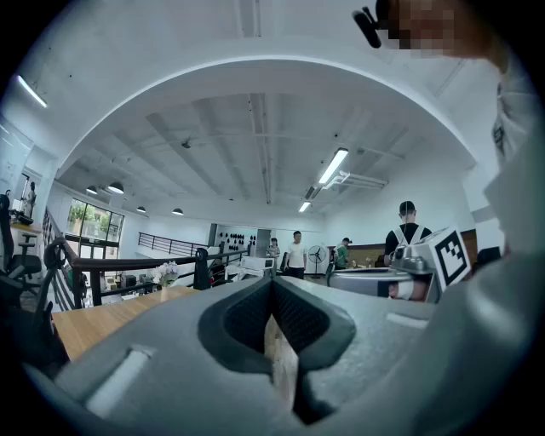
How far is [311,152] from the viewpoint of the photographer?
9.383 feet

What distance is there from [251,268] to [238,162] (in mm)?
3056

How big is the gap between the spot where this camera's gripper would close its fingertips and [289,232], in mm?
6331

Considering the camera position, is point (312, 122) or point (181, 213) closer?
point (312, 122)

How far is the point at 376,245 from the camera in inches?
108.87

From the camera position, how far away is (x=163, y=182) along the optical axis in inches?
188.45

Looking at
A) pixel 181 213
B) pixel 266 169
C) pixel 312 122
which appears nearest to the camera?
pixel 312 122

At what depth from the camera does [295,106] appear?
181.2 centimetres

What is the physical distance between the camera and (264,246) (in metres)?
7.200

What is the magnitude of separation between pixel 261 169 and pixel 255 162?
0.312 meters

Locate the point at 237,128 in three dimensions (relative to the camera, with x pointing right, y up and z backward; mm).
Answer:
(-752, 1901, -2442)

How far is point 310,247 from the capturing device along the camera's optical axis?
6.035 metres

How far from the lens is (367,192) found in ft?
10.874

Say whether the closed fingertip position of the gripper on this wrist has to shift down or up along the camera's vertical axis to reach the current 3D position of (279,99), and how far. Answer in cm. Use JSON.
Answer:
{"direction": "up", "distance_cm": 198.0}

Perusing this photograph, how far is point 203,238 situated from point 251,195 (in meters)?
3.459

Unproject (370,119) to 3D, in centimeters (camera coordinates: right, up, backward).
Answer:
(174.3, 170.2, -163.2)

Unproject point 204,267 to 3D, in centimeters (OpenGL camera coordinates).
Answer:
(-92.7, -72.9, -159.5)

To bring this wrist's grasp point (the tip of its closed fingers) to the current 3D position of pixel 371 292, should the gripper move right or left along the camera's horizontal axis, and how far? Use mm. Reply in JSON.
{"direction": "right", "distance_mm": 102}

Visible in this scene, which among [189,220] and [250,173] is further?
[189,220]

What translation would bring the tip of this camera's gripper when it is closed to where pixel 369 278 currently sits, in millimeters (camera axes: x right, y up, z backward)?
(102, -18, -7)

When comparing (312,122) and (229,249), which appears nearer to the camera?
(312,122)

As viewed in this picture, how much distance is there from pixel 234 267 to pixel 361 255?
11.656 ft

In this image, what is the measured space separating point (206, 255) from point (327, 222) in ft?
18.746

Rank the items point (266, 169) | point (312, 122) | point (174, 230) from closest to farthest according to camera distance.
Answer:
point (312, 122) < point (266, 169) < point (174, 230)

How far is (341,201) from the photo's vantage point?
4.878 metres

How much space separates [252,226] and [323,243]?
3.638 m

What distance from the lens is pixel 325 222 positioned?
6.246 m
